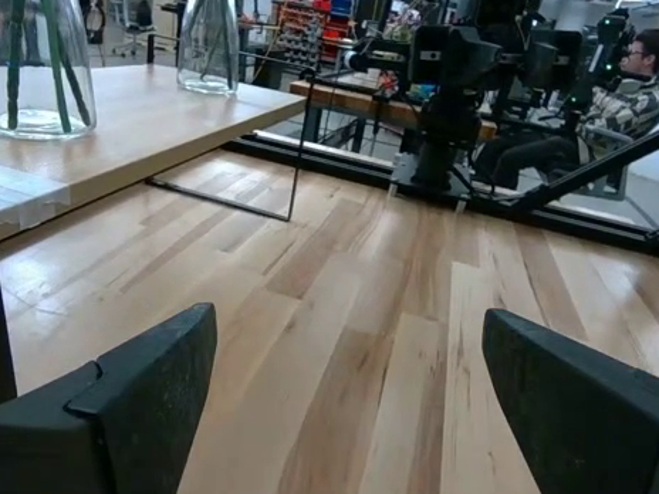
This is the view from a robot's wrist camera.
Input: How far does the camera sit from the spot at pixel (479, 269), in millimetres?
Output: about 532 mm
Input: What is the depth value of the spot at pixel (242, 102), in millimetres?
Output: about 421 mm
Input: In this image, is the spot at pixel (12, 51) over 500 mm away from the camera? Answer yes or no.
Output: no
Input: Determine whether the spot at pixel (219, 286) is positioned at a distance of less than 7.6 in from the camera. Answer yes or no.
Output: no
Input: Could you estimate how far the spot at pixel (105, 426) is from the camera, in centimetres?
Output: about 5.9 cm
